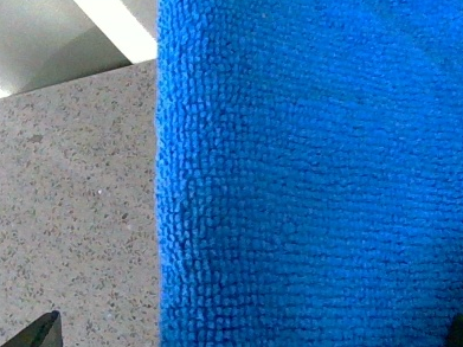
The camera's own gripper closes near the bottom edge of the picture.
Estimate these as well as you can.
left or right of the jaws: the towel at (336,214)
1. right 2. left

1

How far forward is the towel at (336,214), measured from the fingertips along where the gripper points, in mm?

12 mm.

